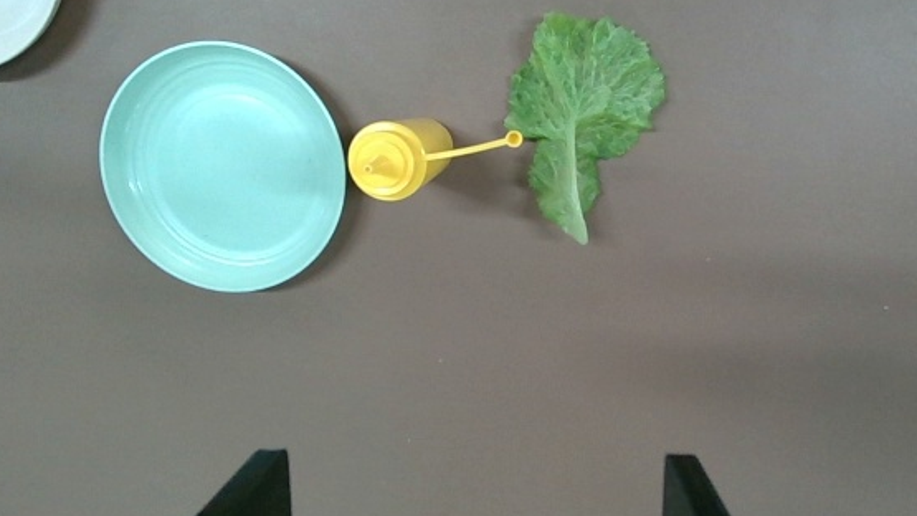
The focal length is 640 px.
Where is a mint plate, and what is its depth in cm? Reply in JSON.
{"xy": [222, 164], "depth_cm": 52.2}
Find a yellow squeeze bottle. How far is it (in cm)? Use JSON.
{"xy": [394, 157], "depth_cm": 37.1}
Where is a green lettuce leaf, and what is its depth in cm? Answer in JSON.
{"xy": [584, 108], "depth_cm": 48.9}
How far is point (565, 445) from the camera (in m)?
0.569
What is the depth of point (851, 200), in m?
0.516
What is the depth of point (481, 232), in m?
0.533
